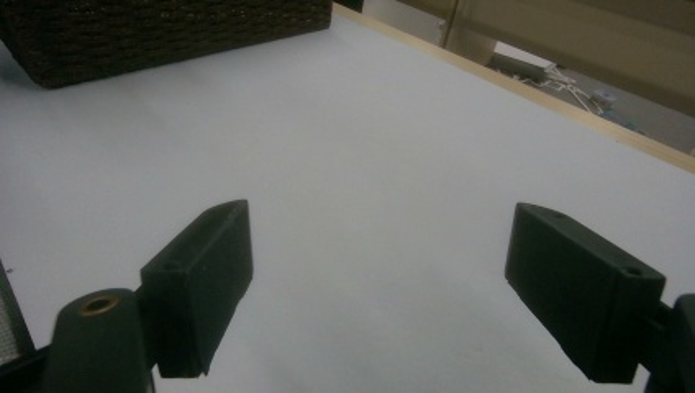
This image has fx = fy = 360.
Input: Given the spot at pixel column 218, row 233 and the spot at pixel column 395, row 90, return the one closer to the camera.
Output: the spot at pixel column 218, row 233
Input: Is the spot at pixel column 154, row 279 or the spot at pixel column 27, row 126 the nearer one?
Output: the spot at pixel column 154, row 279
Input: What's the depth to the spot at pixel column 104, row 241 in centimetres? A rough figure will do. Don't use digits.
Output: twenty-two centimetres
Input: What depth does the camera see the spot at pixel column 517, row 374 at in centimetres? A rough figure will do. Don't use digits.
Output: nineteen centimetres
